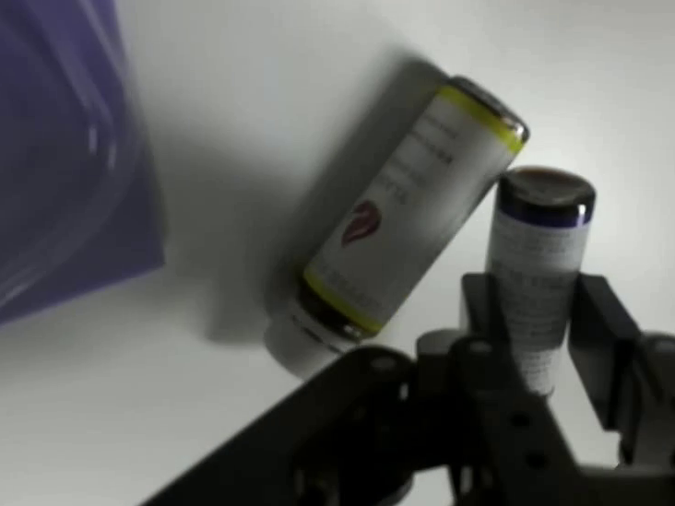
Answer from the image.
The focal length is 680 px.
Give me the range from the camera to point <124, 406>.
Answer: 5.9 in
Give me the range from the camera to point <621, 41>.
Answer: 7.1 in
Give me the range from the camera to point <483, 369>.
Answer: 4.6 in
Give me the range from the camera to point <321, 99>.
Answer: 5.3 in
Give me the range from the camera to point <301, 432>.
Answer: 4.0 in
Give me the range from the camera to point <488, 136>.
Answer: 5.5 in
